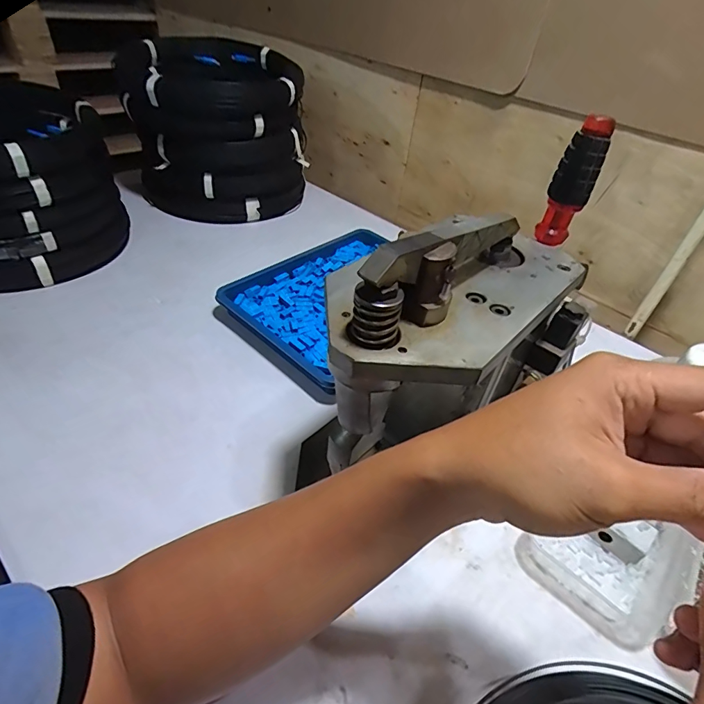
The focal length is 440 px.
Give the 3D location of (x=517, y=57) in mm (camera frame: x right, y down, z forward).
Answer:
(260, -463, 685)

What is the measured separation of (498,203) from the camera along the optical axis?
0.840m

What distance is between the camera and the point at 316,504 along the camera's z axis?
0.236m

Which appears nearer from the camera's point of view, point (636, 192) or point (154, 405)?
point (154, 405)

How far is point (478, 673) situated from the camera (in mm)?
337

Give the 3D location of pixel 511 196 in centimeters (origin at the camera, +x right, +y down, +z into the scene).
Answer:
(30.2, -29.4, 82.7)

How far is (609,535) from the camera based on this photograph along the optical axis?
0.413m

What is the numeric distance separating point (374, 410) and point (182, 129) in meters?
0.599

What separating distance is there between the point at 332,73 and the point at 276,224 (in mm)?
340

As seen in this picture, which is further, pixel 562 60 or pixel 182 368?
pixel 562 60

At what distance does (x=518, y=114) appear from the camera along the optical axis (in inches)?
28.98

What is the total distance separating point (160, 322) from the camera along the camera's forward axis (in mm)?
584

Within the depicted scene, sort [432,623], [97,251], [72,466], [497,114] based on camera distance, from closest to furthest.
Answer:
[432,623] < [72,466] < [97,251] < [497,114]

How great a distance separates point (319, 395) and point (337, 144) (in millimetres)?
718

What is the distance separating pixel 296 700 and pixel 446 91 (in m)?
0.901

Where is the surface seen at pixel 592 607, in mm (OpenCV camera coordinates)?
(209, 222, 378)

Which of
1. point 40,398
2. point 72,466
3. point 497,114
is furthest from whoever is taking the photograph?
point 497,114

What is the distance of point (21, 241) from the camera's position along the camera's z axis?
0.548 metres

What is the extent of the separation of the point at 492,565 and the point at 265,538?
25.6 cm

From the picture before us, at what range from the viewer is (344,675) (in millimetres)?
325

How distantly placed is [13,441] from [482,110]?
0.825 m

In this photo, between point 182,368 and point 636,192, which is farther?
point 636,192

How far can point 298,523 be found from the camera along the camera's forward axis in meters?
0.237
